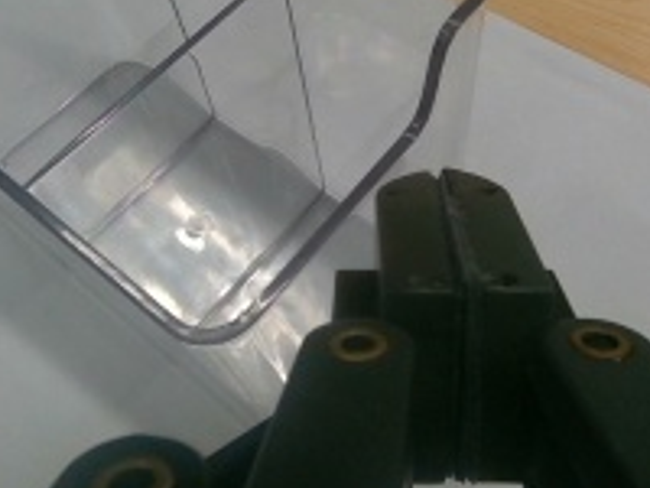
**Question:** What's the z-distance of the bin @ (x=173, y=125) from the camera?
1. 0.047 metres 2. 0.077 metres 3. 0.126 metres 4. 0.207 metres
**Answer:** 4

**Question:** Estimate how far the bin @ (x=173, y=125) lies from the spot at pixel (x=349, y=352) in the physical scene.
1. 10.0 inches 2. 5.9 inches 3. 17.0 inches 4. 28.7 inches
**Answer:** 2

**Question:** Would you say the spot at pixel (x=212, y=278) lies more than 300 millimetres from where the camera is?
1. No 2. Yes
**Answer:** 1

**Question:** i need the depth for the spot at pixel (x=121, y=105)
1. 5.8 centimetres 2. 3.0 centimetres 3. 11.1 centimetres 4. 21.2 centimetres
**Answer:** 4

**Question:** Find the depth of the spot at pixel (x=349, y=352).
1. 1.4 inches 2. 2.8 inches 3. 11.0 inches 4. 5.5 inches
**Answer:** 2

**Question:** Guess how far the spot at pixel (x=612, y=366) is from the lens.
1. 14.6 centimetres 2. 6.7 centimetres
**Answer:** 2

